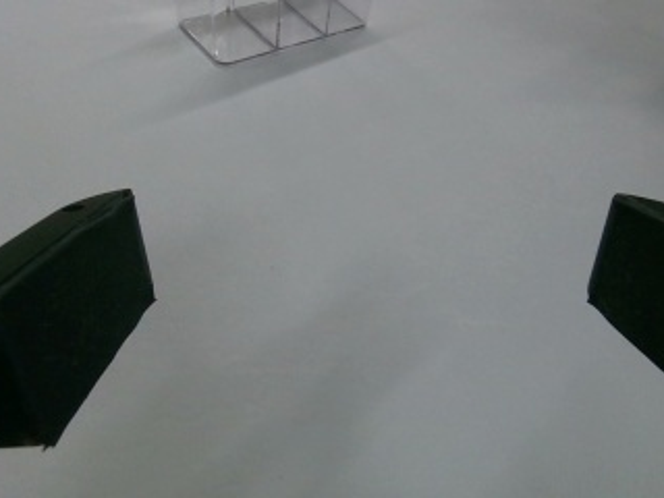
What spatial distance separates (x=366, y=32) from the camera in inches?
13.22

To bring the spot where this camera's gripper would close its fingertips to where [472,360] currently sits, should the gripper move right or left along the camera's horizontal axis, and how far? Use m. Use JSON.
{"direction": "right", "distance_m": 0.052}

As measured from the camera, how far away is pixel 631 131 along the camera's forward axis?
1.020 feet

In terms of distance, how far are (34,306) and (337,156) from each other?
20.4 centimetres

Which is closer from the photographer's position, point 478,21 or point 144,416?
point 144,416

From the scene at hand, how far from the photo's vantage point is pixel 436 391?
0.181 m

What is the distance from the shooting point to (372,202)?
23.6 centimetres

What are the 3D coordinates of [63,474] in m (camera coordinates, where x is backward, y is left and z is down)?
(-0.146, 0.086, 0.073)

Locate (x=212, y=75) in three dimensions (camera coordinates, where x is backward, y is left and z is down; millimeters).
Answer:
(-279, 73, -107)

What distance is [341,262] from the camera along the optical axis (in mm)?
211

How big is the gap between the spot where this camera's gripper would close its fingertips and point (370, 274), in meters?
0.103

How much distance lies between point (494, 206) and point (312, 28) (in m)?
0.174

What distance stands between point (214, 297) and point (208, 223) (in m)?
0.040

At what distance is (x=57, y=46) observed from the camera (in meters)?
0.274

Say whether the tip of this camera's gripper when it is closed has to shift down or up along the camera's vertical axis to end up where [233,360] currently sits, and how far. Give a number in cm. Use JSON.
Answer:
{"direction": "down", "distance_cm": 4.8}

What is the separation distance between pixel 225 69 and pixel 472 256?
0.624 ft

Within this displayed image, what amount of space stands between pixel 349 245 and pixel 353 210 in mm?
23

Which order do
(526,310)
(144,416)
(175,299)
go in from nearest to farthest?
1. (144,416)
2. (175,299)
3. (526,310)

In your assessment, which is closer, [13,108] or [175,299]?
[175,299]

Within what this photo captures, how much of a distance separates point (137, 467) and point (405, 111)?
238 mm

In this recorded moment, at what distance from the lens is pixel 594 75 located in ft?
1.142

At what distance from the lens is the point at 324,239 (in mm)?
218

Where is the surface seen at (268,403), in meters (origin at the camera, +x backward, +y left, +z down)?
(-0.169, 0.023, 0.058)

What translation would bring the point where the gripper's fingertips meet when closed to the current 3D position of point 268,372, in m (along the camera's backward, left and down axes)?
(-0.068, 0.032, 0.052)

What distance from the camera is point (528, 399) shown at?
0.184 metres

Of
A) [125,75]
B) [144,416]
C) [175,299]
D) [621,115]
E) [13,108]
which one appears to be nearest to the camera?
[144,416]
